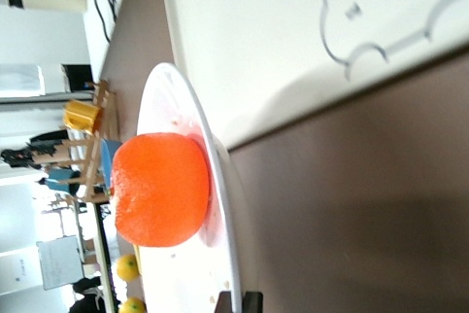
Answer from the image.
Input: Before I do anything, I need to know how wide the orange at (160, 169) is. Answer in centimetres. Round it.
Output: 5
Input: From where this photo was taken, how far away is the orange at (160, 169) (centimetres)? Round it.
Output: 21
